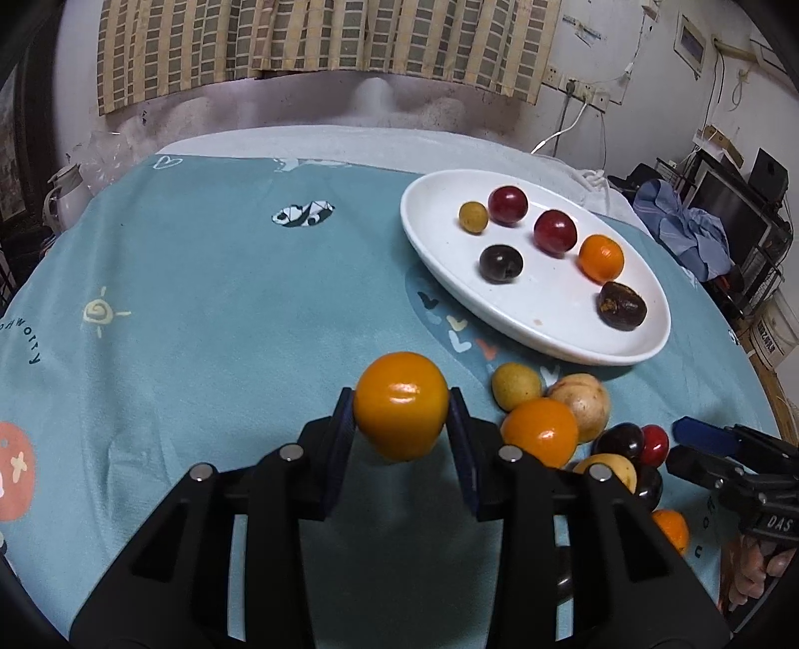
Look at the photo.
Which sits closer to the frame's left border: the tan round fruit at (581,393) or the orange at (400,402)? The orange.
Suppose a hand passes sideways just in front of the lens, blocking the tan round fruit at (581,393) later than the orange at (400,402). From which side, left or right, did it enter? Left.
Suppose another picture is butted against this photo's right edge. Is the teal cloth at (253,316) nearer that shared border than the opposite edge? No.
